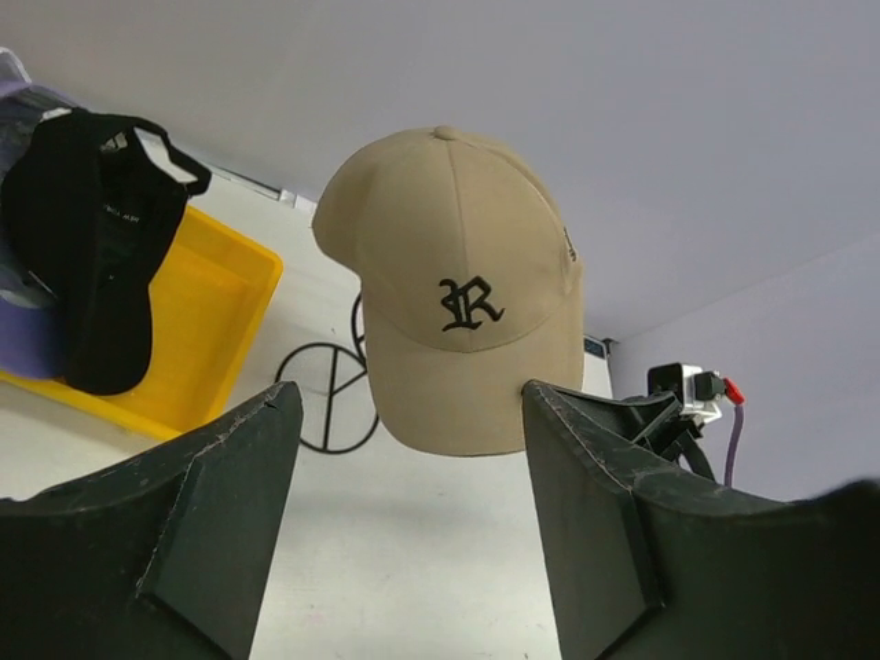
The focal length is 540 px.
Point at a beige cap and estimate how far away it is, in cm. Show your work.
Pixel: (450, 233)
Endpoints: (405, 131), (519, 448)
Apparent size = √((519 - 405)² + (448 - 131)²) = 337 px
Physical size ≈ 23.0 cm
Distance from the camera = focal length × physical size / apparent size = 540 × 23.0 / 337 = 36.9 cm
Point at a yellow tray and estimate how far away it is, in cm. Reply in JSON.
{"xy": [215, 282], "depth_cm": 63.8}
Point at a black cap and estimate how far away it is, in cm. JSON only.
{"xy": [92, 213], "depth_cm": 43.1}
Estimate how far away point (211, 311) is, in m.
0.622
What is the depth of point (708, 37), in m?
0.561
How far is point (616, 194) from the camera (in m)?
0.765
